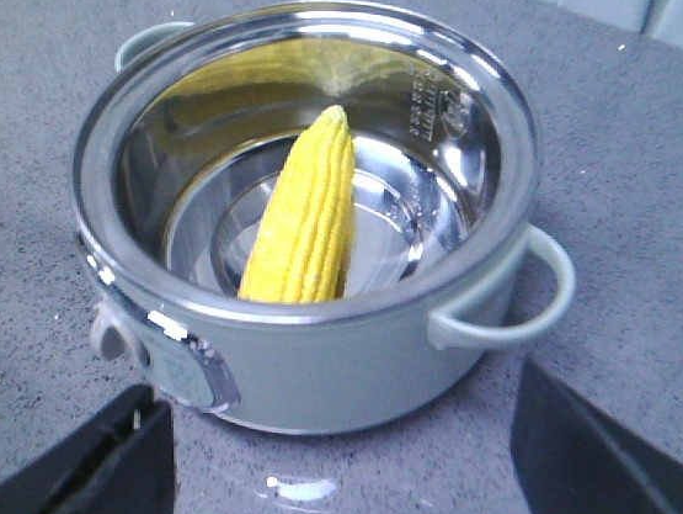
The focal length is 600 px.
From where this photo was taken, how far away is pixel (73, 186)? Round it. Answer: 0.29 metres.
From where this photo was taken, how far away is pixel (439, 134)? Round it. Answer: 0.38 metres.
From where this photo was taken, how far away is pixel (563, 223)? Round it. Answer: 0.45 metres.
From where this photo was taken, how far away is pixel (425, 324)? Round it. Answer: 0.26 metres.
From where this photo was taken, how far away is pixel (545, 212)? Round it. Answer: 0.45 metres.
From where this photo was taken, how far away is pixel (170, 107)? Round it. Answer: 0.36 metres.
